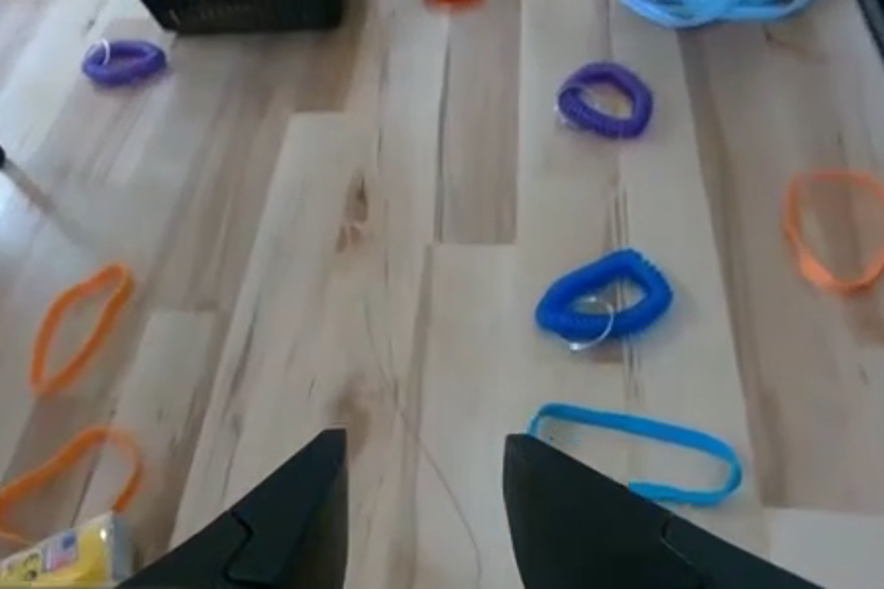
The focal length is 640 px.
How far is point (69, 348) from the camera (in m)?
0.315
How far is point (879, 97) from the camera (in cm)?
31.5
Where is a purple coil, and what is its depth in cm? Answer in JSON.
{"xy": [582, 116], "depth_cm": 33.4}
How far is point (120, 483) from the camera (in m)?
0.272
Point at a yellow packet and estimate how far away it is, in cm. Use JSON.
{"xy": [83, 558], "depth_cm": 23.4}
